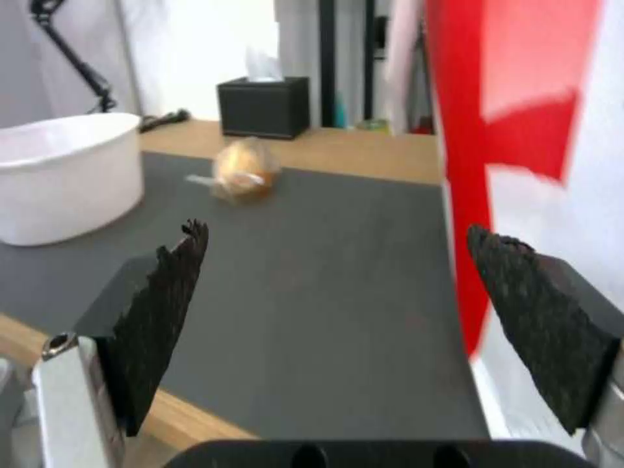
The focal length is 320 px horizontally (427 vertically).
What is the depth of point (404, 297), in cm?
32.4
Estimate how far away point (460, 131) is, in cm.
20.4
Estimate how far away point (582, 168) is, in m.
0.150
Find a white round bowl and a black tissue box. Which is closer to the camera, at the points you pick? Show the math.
White round bowl: pixel (65, 173), depth: about 39.1 cm
Black tissue box: pixel (262, 108), depth: about 74.9 cm
Compare the depths: 39.1 < 74.9
Closer to the camera: white round bowl
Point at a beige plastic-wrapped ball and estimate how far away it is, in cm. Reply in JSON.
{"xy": [243, 173], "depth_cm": 48.3}
